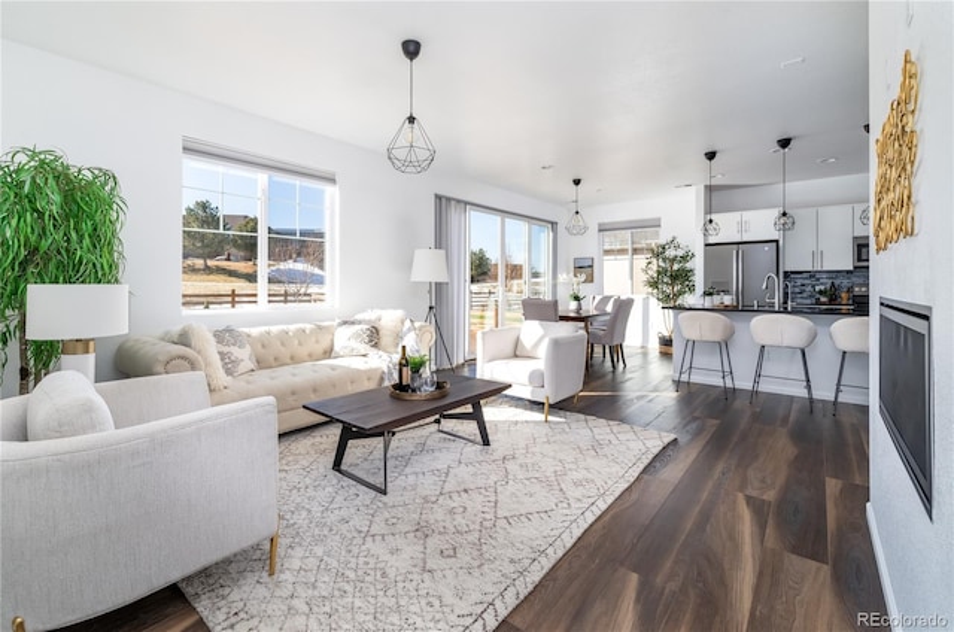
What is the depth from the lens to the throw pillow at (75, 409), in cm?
144.0
